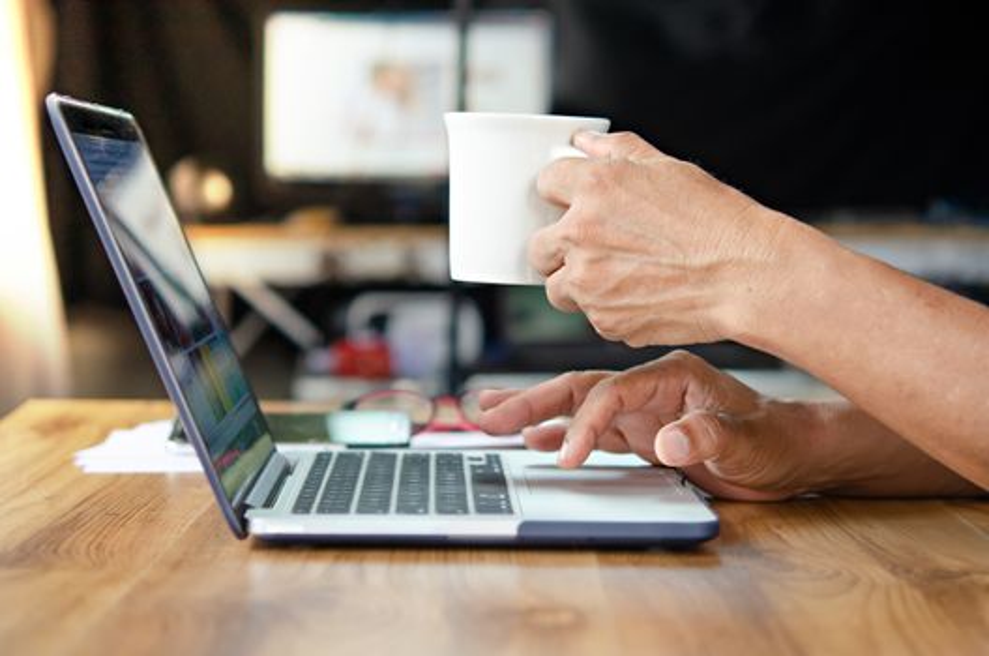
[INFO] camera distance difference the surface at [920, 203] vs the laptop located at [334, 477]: 291.1 centimeters
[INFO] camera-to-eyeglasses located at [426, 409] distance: 138.3 centimeters
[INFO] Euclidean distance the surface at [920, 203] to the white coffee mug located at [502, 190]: 308.2 centimeters
